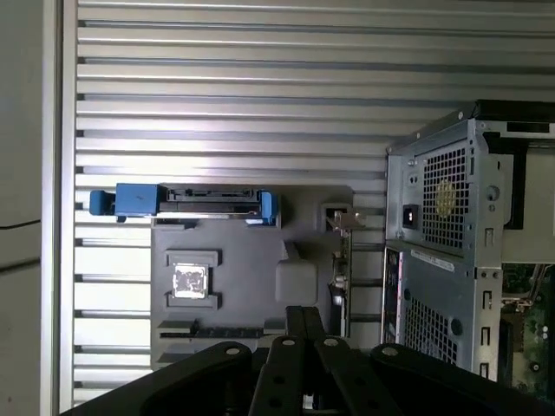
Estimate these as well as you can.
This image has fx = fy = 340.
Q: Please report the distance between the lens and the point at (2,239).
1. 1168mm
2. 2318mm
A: 1
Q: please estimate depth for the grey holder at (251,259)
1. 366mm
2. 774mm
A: 1
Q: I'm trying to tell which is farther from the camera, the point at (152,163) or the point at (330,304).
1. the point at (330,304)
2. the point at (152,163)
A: 2
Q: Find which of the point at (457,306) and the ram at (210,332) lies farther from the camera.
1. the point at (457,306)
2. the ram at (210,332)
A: 2
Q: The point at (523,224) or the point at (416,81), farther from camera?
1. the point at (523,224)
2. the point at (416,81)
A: 2
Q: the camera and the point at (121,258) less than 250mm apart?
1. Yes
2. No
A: 2
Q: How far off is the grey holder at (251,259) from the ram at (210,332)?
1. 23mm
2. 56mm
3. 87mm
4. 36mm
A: 3
